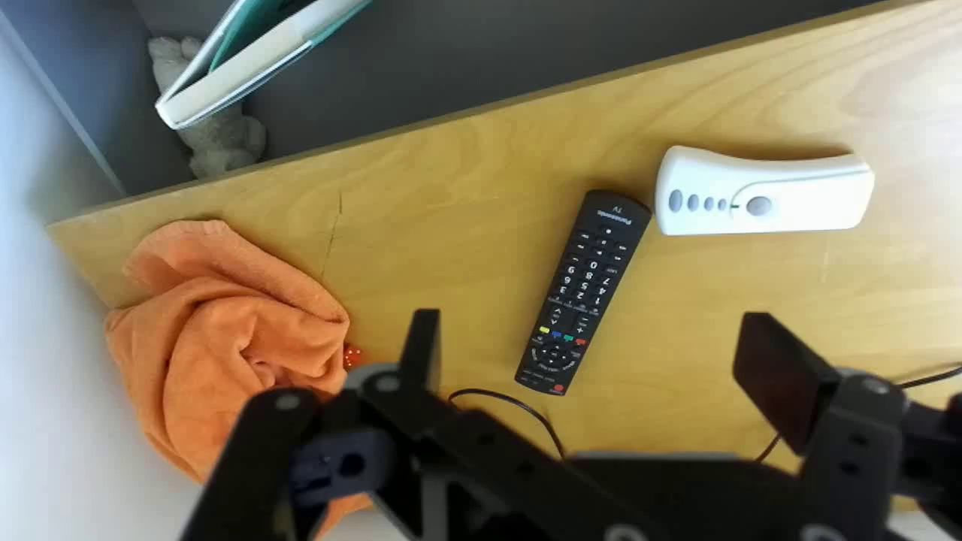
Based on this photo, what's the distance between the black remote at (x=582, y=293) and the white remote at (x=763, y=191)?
14.8 centimetres
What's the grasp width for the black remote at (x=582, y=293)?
4.8 centimetres
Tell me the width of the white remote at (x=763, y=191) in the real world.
4.8 centimetres
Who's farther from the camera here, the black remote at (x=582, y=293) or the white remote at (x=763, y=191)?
The black remote
